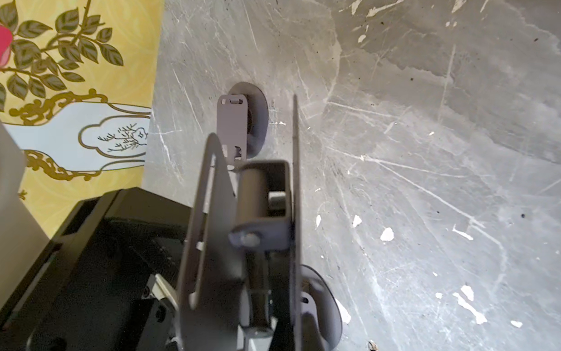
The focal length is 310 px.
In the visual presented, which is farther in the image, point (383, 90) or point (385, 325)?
point (385, 325)

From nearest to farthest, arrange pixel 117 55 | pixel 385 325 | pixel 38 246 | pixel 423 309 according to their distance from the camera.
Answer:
pixel 38 246 → pixel 423 309 → pixel 385 325 → pixel 117 55

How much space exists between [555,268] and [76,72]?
647 mm

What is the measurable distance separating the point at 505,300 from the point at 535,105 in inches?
4.68

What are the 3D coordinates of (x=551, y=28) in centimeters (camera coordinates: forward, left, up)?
(17.0, -15.9, 8.0)

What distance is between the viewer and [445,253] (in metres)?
0.22

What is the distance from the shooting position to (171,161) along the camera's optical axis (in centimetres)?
49.6

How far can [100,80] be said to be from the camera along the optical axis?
541mm

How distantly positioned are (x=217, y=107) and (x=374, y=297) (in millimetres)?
253

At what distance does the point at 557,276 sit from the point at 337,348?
19.0 centimetres

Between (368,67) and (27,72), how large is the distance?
0.53 m

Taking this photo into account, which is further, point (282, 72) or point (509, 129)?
point (282, 72)

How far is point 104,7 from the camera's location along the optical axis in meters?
0.49

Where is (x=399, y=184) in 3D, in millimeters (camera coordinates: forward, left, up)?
(243, -95, -6)

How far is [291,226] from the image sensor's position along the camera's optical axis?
0.09m

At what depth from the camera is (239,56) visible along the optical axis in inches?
14.11

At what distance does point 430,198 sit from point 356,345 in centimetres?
14.8

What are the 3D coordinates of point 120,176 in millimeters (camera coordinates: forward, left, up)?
(650, 332, 0)

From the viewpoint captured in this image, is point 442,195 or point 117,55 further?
point 117,55

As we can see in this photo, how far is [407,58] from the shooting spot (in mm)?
228

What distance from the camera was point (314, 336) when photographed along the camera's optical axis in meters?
0.09

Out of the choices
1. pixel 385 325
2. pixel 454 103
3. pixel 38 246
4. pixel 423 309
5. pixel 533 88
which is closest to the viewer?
pixel 38 246

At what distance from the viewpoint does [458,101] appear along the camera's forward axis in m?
0.21
